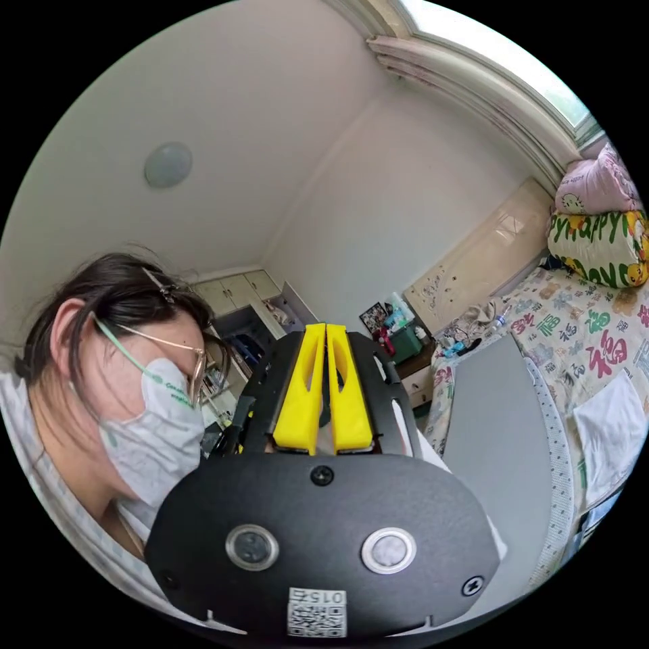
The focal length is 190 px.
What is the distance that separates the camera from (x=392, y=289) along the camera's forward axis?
7.192ft

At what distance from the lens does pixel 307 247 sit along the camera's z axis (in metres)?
2.567

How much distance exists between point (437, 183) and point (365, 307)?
68.23 inches

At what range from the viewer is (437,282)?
1.896m

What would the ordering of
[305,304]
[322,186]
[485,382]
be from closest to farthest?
[485,382] < [322,186] < [305,304]

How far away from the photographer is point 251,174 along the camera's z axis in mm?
1534

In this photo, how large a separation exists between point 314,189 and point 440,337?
2.390 meters

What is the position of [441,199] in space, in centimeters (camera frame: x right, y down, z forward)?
(117.9, -133.9, 147.7)

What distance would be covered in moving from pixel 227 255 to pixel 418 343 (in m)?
2.818

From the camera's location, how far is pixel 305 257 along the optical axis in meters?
2.662

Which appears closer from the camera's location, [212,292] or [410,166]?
[410,166]

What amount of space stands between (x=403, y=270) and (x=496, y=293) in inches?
42.01

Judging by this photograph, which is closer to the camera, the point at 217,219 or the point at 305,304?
the point at 217,219

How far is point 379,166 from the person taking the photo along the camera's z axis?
161.0 centimetres

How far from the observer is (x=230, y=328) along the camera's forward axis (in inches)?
107.02

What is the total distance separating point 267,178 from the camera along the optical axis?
1.692 m

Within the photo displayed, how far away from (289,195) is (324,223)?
626 mm

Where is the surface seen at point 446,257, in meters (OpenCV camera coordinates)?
(1.310, -0.786, 1.754)

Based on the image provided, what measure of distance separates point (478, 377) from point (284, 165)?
2709 mm

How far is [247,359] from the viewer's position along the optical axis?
2363 mm

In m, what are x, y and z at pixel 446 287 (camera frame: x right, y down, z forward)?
(1.327, -0.467, 1.835)

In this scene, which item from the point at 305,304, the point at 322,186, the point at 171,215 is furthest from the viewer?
the point at 305,304

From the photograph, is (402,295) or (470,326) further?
(402,295)
